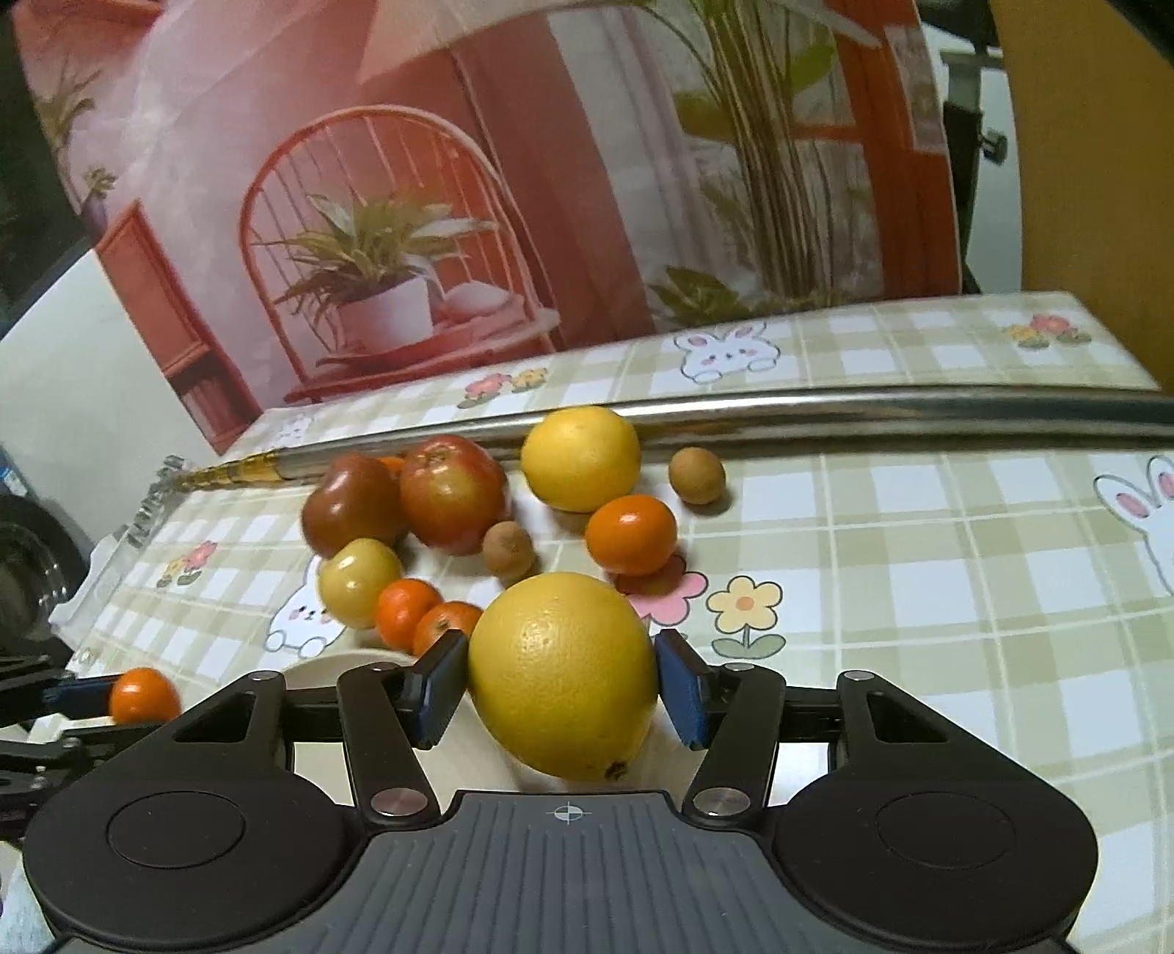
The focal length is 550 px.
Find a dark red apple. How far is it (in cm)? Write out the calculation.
Pixel: (454, 492)
Edges: (415, 535), (485, 452)
Span in pixels = √((485 - 415)² + (535 - 452)²) = 109 px
True span ≈ 5.6 cm
Depth = focal length × true span / span in pixels = 550 × 5.6 / 109 = 28.3 cm
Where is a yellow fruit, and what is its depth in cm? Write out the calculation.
Pixel: (560, 654)
Edges: (469, 676), (656, 676)
Span in pixels = 656 - 469 = 187 px
True span ≈ 4.3 cm
Depth = focal length × true span / span in pixels = 550 × 4.3 / 187 = 12.6 cm
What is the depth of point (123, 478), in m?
1.131
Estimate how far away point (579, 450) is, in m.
0.256
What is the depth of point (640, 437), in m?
0.293
